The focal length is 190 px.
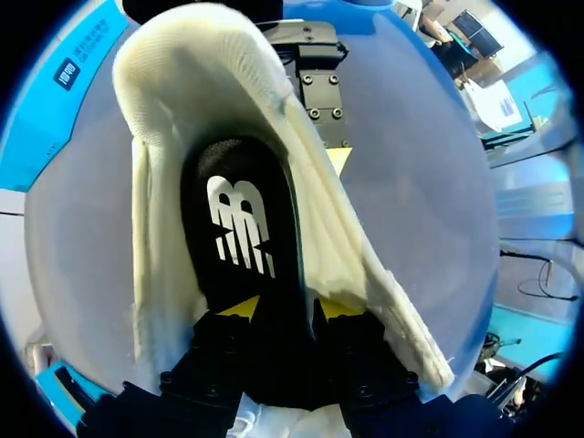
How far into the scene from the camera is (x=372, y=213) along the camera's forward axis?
0.485ft

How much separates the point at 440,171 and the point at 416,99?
0.09m

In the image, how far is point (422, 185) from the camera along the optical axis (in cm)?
15.5

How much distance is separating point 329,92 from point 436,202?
0.16 metres

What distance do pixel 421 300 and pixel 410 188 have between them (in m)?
0.11

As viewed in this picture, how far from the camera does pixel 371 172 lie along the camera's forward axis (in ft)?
0.49

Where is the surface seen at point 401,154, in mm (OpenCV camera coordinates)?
(105, -65, 153)

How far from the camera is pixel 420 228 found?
152 millimetres

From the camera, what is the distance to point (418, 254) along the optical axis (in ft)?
0.50

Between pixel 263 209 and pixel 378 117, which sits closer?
pixel 263 209

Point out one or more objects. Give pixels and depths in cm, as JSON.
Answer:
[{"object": "black insole", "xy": [242, 220], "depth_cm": 9.9}]

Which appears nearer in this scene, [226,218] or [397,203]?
[226,218]

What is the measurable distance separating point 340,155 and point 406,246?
11.5 cm

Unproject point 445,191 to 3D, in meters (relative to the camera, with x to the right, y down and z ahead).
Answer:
(0.170, -0.035, 0.158)

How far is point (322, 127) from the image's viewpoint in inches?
3.28

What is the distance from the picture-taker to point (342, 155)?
0.09 m

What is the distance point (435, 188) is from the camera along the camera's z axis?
157mm
